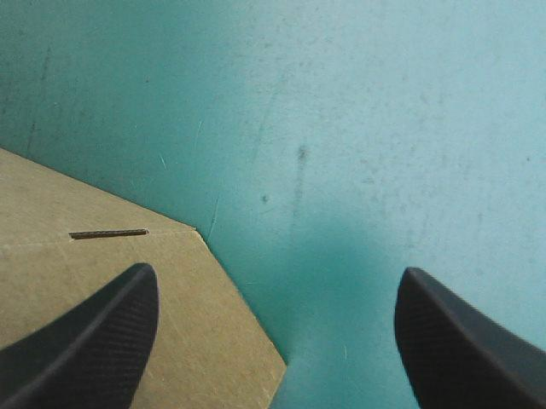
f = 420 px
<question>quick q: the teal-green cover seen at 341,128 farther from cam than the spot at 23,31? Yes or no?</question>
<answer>no</answer>
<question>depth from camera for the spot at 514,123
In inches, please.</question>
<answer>around 10.0 inches</answer>
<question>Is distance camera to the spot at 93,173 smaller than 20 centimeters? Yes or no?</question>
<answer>no</answer>
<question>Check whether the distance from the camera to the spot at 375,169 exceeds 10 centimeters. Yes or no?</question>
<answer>yes</answer>
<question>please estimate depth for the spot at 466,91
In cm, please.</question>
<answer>around 26.0 centimeters</answer>
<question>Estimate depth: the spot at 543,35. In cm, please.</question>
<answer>around 25.6 centimeters</answer>
